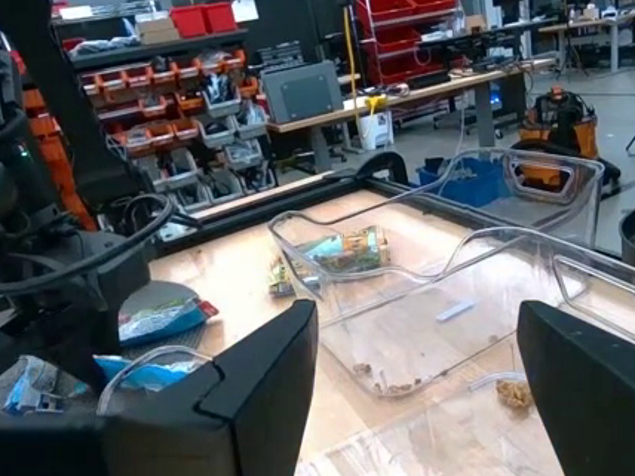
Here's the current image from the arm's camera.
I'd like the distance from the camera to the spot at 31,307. 0.346 metres.
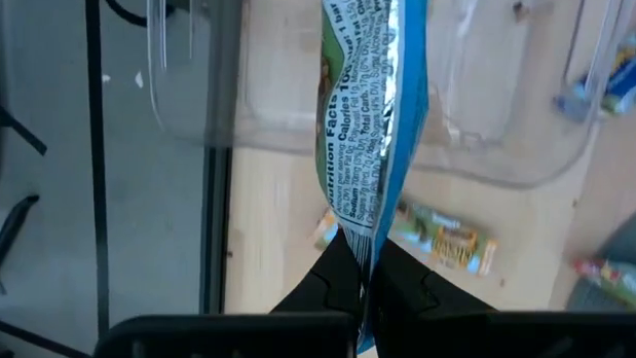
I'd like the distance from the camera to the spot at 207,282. 0.379 metres.
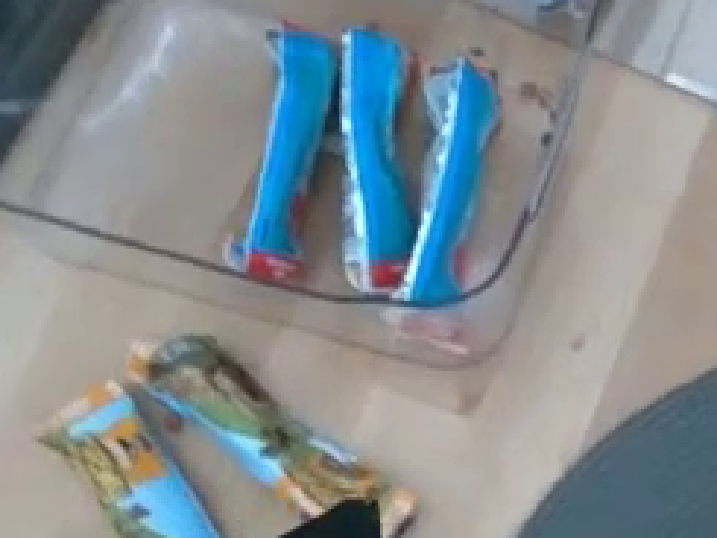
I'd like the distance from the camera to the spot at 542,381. 0.407 metres.
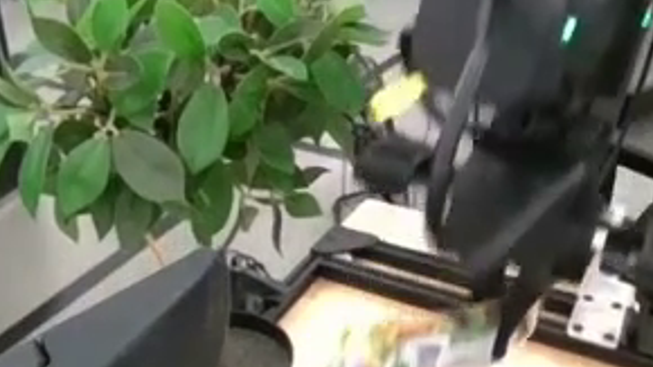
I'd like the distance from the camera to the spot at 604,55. 0.291 metres.
